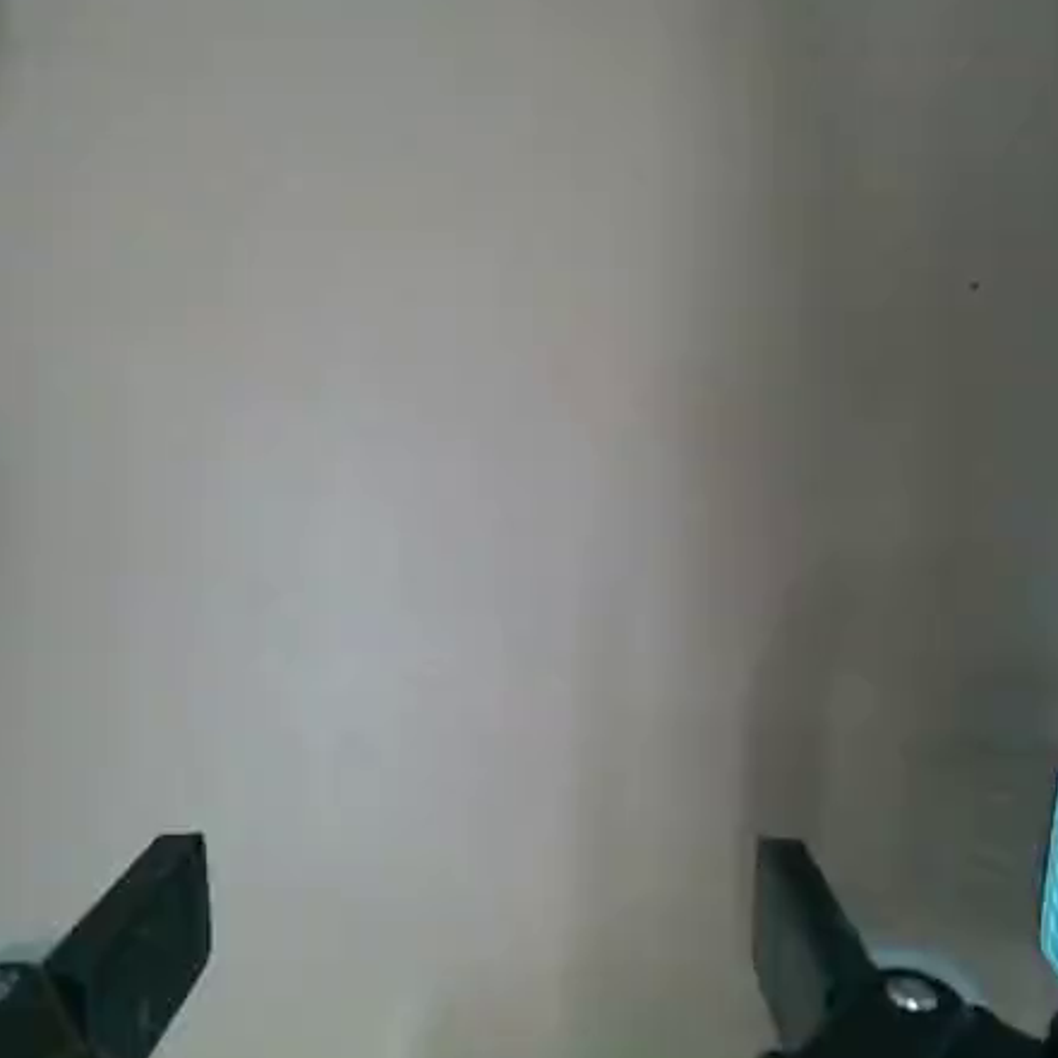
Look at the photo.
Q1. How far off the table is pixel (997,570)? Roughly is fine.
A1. 0 cm

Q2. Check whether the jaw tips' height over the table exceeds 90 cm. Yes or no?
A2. no

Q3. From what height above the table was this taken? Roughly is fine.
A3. 61 cm

